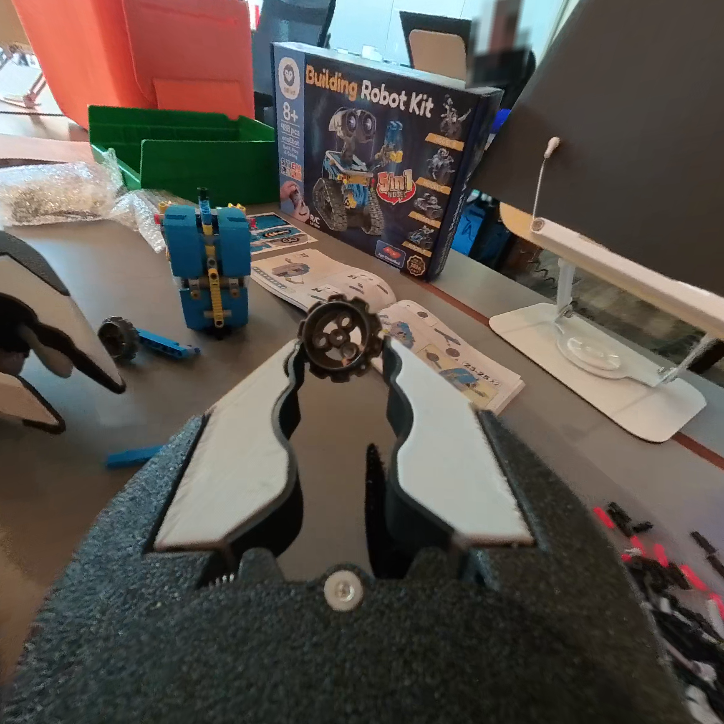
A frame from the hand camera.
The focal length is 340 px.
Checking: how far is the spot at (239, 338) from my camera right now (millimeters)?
About 348 millimeters
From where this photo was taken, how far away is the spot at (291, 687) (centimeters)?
About 4.0 centimeters
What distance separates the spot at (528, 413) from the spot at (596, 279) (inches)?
About 112.2 inches
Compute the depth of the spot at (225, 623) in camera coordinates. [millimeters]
About 45 millimeters
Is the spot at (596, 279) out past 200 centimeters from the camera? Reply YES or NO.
YES
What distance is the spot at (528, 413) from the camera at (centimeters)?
About 34.5 centimeters
